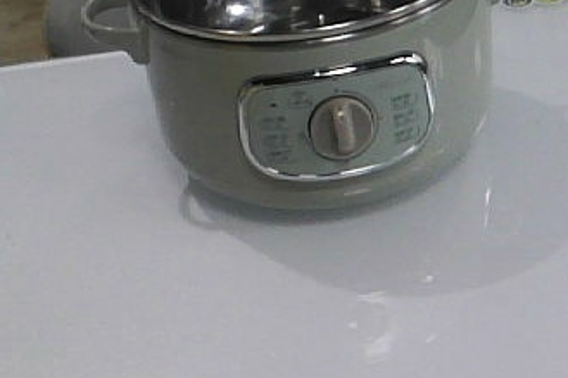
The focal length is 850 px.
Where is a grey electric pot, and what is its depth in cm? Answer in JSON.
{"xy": [346, 69], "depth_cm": 49.3}
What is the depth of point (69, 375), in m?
0.50
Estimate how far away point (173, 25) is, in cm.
50.7
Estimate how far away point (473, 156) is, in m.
0.62
